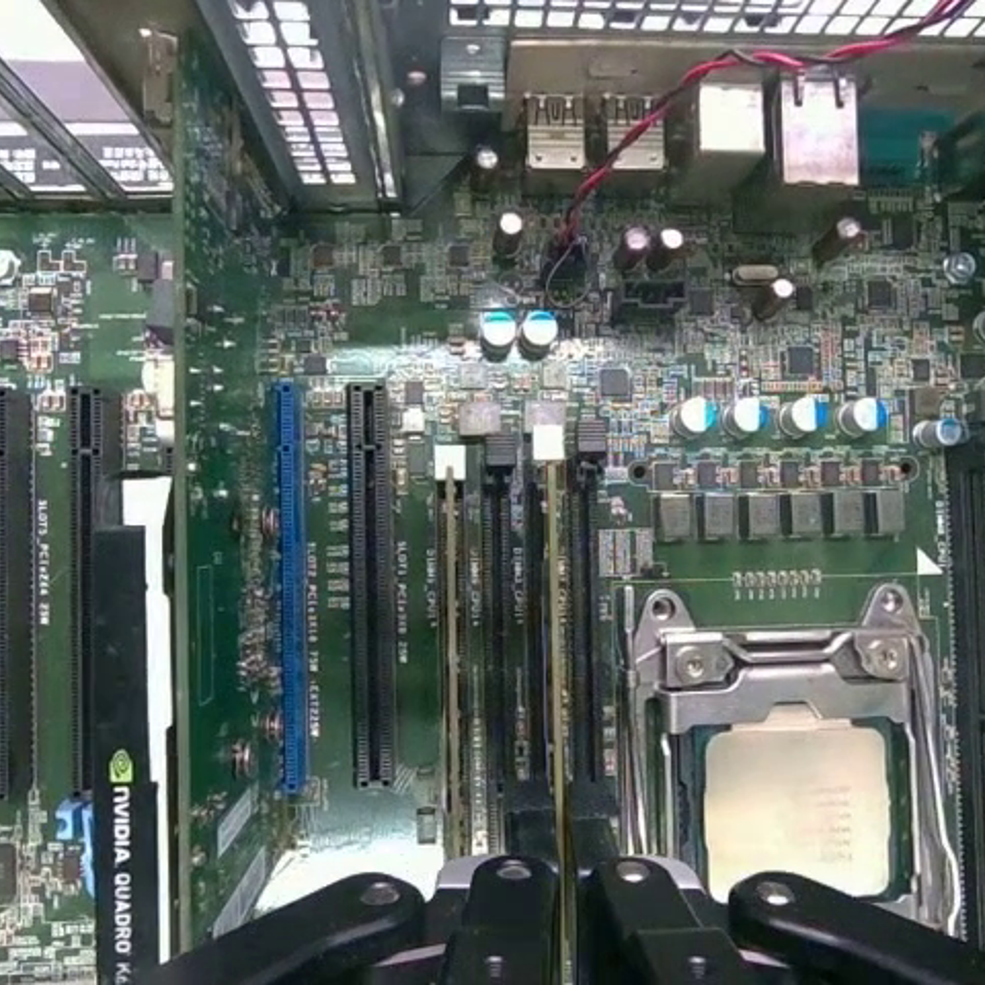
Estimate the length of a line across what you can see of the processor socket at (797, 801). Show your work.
True size: about 4.3 cm
Endpoints: (705, 805), (890, 797)
Apparent size = sqrt((890 - 705)^2 + (805 - 797)^2) = 185 px
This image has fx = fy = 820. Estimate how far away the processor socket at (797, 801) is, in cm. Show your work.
Distance from the camera = focal length * true size / apparent size = 820 * 4.3 / 185 = 19.1 cm
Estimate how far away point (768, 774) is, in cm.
18.5
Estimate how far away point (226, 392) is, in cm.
13.7
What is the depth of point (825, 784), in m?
0.186
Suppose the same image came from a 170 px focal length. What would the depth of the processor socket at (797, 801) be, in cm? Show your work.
Distance from the camera = focal length * true size / apparent size = 170 * 4.3 / 185 = 4.0 cm
